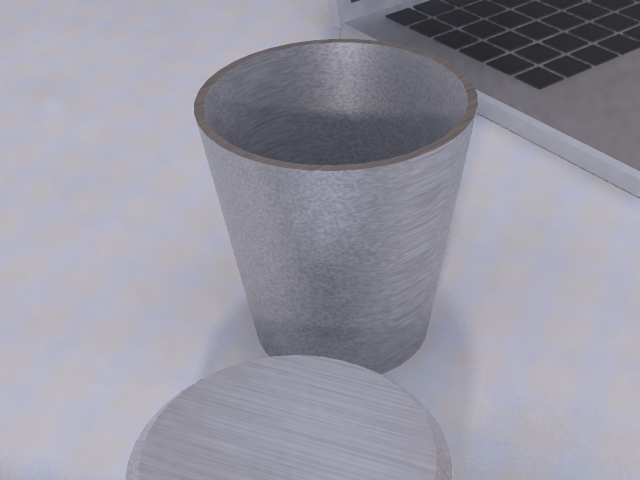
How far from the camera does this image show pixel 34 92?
0.53m

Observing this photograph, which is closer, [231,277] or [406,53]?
[406,53]

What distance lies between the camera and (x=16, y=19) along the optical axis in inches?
23.87

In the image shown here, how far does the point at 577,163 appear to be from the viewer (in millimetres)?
450

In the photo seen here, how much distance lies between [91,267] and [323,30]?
232 mm

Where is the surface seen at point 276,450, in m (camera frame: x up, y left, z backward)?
(-0.055, 0.011, -0.276)

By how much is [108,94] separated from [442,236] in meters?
0.25

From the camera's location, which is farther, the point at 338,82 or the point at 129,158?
the point at 129,158

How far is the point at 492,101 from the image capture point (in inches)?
18.94

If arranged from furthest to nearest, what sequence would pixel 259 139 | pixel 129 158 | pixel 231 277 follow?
pixel 129 158 → pixel 231 277 → pixel 259 139

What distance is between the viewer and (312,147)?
1.215 feet

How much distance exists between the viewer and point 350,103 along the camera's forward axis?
0.36 m

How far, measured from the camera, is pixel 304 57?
1.168 ft

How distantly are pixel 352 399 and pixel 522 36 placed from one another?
0.30 metres

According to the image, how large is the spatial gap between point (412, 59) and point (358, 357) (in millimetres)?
99

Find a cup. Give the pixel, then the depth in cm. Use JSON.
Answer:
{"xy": [338, 224], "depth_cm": 30.0}

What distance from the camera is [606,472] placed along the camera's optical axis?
312 millimetres

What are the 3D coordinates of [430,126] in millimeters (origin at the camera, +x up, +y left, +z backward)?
(37, -36, -350)
